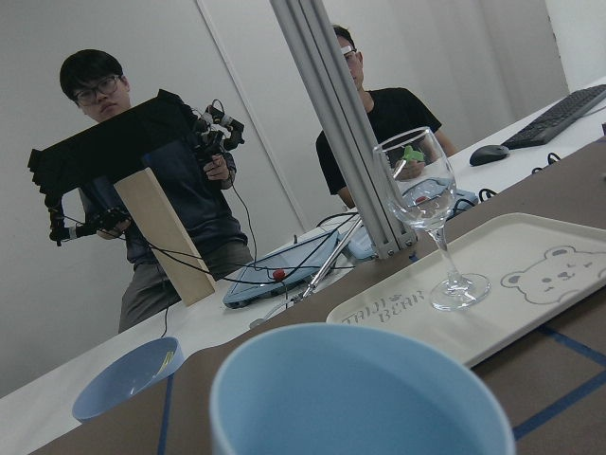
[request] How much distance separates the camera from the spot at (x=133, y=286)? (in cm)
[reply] The depth is 150.0 centimetres.
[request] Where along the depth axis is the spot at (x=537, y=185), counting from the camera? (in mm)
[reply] Somewhere near 699 millimetres.
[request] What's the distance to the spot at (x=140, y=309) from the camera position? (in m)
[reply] About 1.421 metres.
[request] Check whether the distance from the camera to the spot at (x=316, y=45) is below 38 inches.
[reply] Yes.
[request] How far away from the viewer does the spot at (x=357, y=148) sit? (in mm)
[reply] Depth: 646 millimetres.
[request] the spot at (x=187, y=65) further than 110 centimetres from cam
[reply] Yes.
